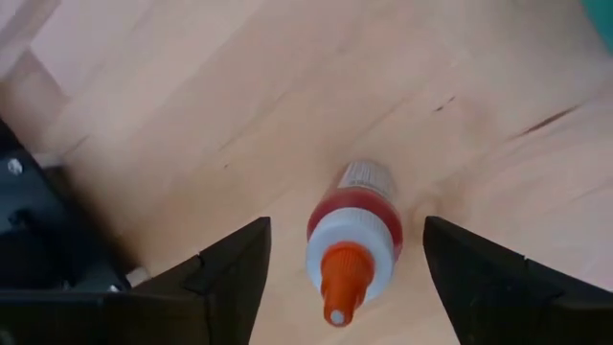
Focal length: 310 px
Operator: What is the current distance between the fingertips and the orange-capped food coloring bottle located at (354, 229)?
Robot: ~0.6 in
